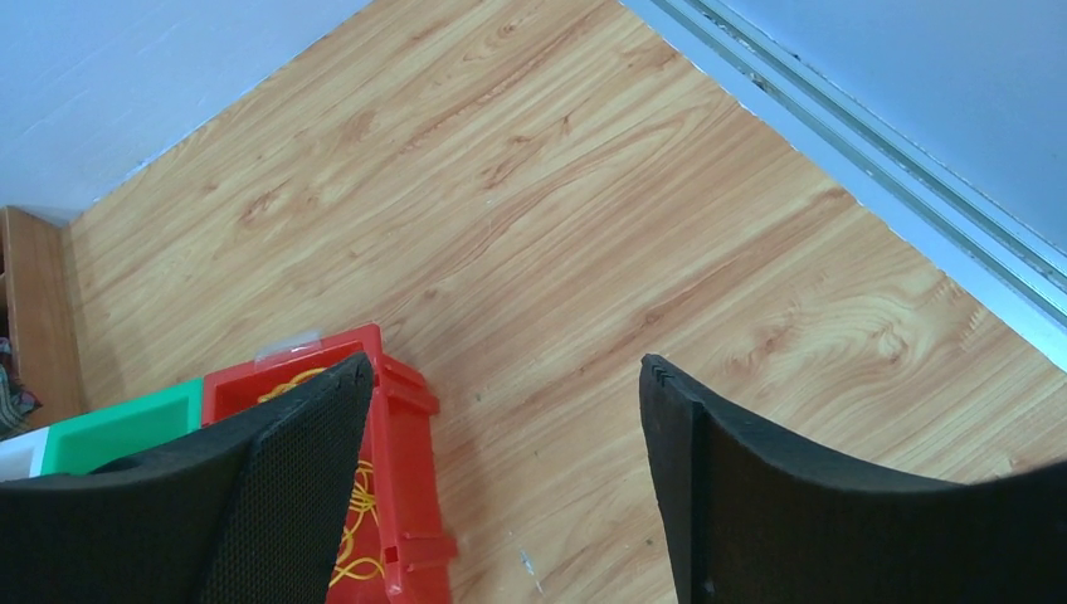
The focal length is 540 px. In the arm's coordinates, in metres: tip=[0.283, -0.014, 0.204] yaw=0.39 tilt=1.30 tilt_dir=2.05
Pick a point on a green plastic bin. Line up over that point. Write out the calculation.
Green plastic bin: pixel (105, 434)
Spot straight below the gripper: (617, 461)
Gap right in the image ~ -0.324 m
Gap up in the image ~ 0.019 m
Image right, in the arm's axes = (cos(yaw), sin(yaw)) = (cos(0.39), sin(0.39)) = (0.925, 0.380)
Image up, in the arm's axes = (-sin(yaw), cos(yaw)) = (-0.380, 0.925)
Move = gap right * image right + gap up * image up = -0.324 * (0.925, 0.380) + 0.019 * (-0.380, 0.925) = (-0.307, -0.106) m
New position = tip + move = (0.283, -0.014) + (-0.307, -0.106) = (-0.024, -0.120) m
Distance to move = sqrt((-0.307)**2 + (-0.106)**2) = 0.325 m
Lined up before the move (within 0.02 m)? 0.325 >= 0.02, so no
